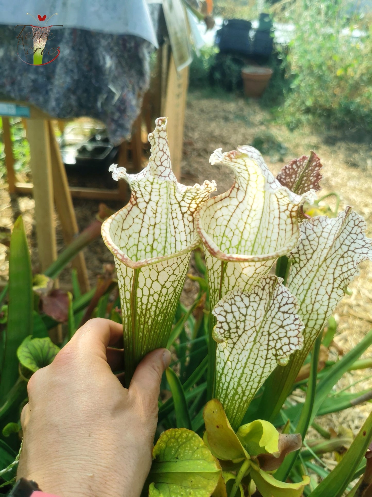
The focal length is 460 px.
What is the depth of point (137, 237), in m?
0.57
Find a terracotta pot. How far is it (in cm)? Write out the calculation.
Position in the image: (255, 80)
Edges: (247, 96), (262, 67)
Size in the image = √((262 − 247)² + (96 − 67)²) = 33 px
True size ≈ 28.0 cm
Distance from the camera = focal length × true size / size in the image = 460 × 28.0 / 33 = 390.3 cm
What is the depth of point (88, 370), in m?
0.49
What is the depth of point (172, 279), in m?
0.52
